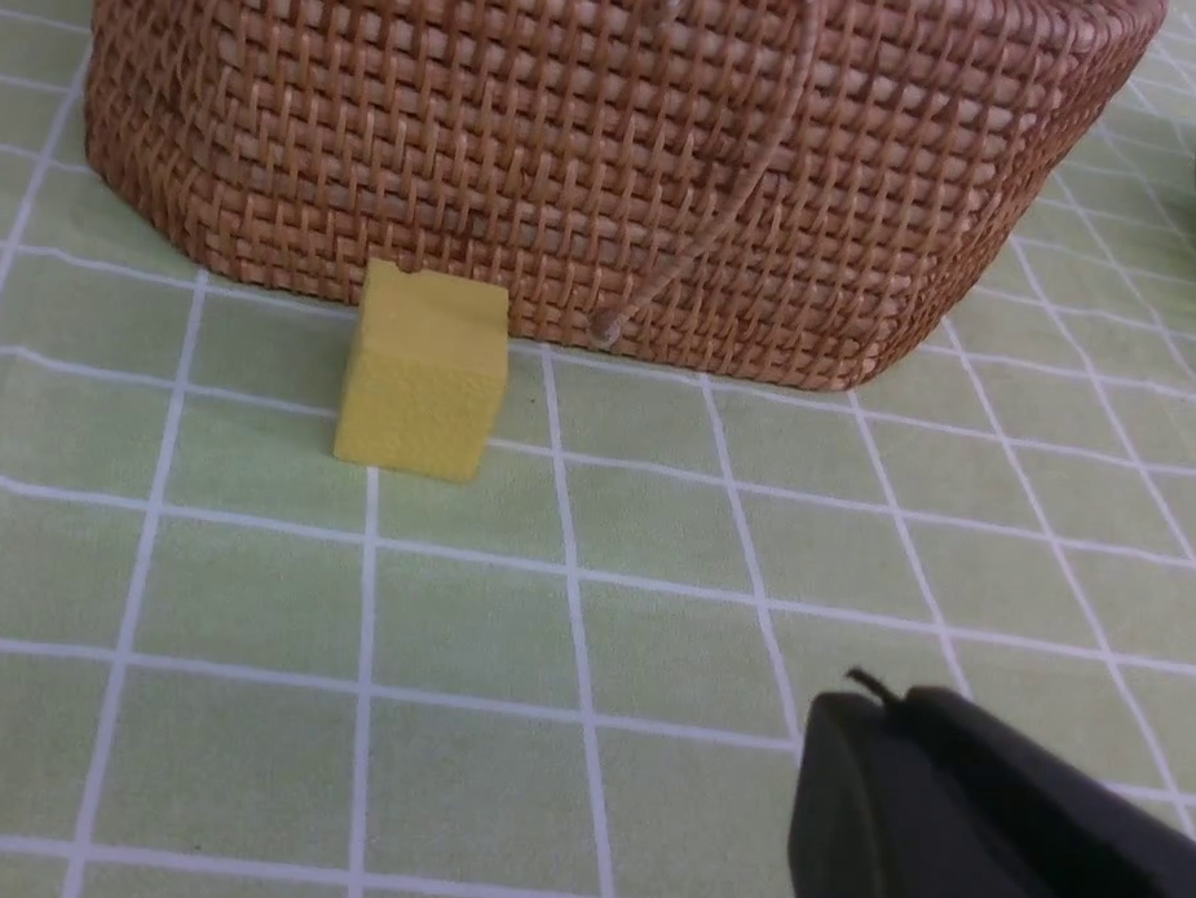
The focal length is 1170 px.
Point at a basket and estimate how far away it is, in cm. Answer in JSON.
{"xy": [736, 176], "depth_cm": 28.0}
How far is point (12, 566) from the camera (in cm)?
22.9
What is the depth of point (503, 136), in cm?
27.4
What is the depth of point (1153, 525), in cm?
35.4
